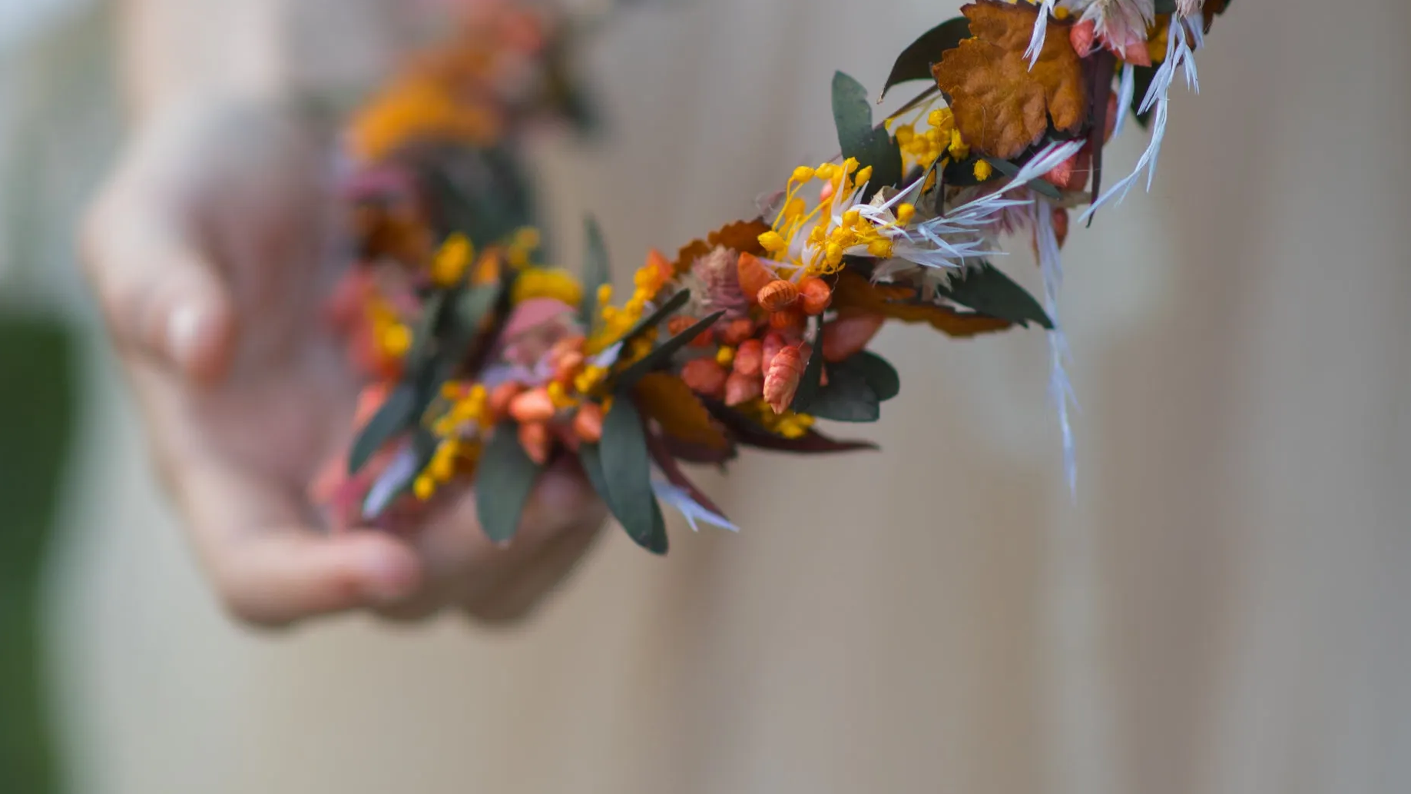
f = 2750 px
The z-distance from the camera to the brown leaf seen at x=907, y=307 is 58.3 centimeters.
